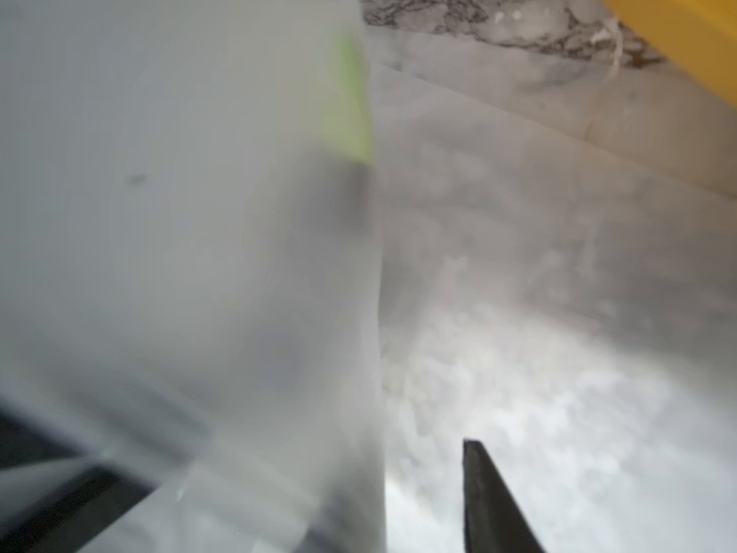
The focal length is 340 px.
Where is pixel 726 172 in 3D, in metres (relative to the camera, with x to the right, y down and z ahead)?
(0.130, -0.035, 0.108)

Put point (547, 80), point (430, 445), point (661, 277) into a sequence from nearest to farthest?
point (661, 277) < point (547, 80) < point (430, 445)

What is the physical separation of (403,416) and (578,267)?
122mm

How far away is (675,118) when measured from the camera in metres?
0.116

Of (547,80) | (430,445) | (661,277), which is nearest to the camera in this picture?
(661,277)

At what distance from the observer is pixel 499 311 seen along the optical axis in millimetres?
161

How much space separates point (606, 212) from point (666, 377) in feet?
0.215

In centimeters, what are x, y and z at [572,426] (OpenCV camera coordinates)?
(9.1, 6.3, 14.3)

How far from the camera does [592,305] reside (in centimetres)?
13.6

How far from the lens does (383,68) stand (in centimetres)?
19.9

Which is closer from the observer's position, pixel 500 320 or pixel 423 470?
pixel 500 320

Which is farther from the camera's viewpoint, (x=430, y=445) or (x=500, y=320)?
(x=430, y=445)

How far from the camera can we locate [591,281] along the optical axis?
0.446 ft

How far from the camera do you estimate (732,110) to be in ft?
0.348

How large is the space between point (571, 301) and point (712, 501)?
83 millimetres

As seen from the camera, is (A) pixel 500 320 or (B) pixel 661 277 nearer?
(B) pixel 661 277

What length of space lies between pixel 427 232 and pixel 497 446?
10.8 cm

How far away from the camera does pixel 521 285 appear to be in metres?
0.154

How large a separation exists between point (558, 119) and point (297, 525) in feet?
0.670

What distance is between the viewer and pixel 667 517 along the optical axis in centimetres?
12.2

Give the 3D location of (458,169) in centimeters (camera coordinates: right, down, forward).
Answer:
(4.8, -5.2, 17.2)

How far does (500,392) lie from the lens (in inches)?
6.38

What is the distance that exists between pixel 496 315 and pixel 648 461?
3.18 inches
